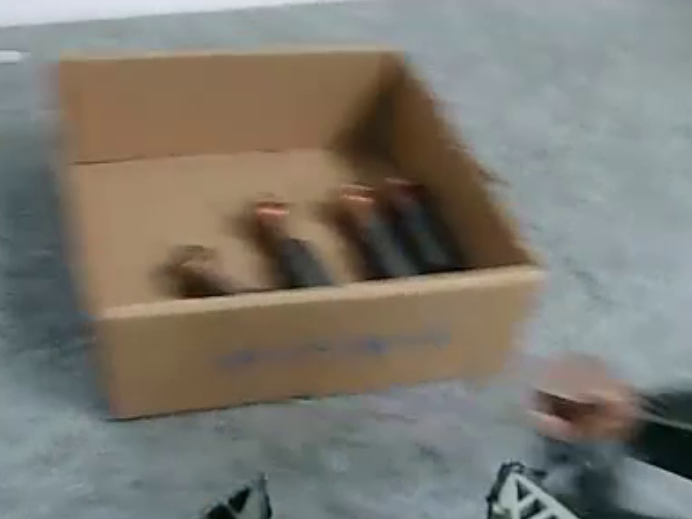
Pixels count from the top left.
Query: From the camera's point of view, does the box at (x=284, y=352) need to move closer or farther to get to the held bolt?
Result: closer
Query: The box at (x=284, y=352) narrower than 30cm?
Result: Yes
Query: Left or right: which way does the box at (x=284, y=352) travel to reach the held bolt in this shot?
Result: right
